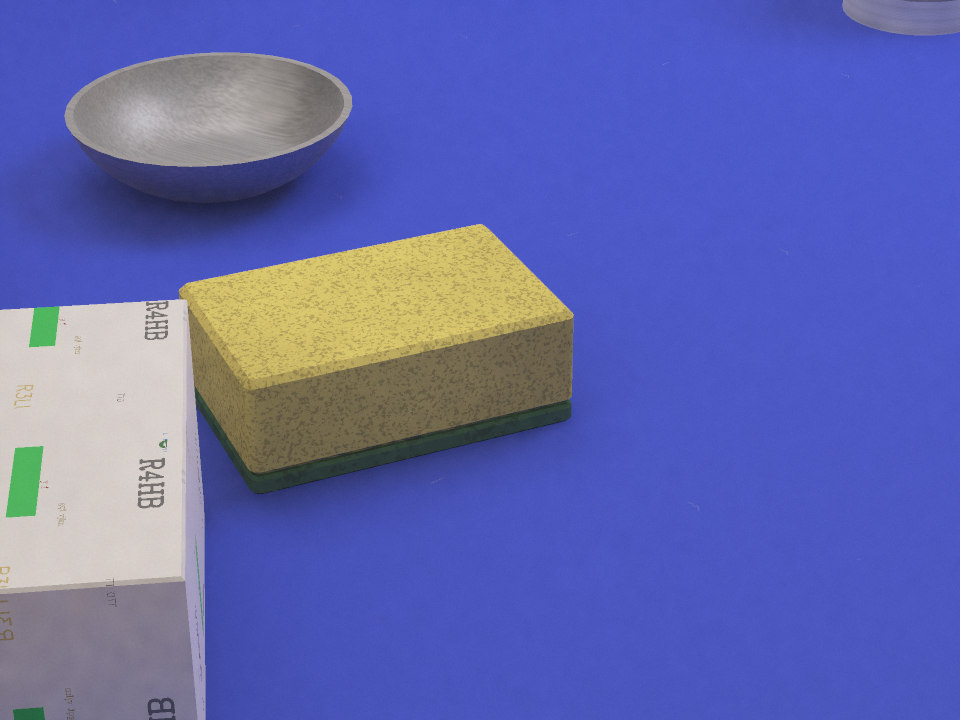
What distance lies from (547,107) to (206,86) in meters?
0.134

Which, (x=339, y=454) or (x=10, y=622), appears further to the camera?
(x=339, y=454)

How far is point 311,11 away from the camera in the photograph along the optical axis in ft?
3.050

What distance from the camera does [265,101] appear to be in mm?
810

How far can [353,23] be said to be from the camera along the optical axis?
917 millimetres

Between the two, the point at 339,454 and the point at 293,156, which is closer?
the point at 339,454

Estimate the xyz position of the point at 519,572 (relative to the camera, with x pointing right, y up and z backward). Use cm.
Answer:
(1.1, -5.7, -56.8)

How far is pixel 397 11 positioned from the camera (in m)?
0.929

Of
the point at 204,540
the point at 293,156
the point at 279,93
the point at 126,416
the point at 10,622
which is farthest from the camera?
the point at 279,93

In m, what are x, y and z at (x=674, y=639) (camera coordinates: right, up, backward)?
(0.050, -0.072, -0.543)

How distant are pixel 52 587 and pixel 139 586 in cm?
1.8

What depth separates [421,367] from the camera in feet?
1.976

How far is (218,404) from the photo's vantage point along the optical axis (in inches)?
24.20

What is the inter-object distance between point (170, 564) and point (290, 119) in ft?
1.218

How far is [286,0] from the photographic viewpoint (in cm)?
94.2

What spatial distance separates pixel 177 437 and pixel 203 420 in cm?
13.5

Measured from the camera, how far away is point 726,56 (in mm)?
883
